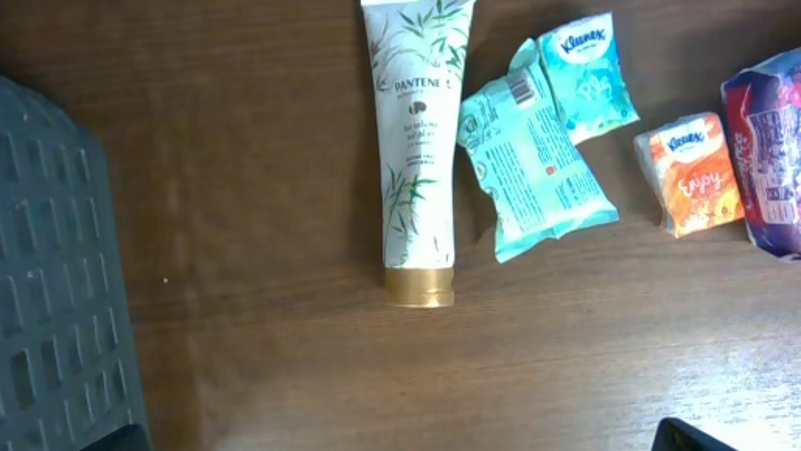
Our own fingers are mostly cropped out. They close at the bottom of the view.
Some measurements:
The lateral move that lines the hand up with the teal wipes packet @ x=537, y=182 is 0.09 metres right.
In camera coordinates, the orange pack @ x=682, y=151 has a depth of 0.34 metres.
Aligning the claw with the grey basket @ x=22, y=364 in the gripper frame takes 0.19 metres left and 0.08 metres down.
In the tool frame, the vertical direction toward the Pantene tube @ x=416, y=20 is up.
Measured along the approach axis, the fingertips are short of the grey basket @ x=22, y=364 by 0.13 metres.
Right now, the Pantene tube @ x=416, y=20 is 0.31 metres from the gripper tips.
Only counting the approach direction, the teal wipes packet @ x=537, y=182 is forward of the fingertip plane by 0.25 metres.
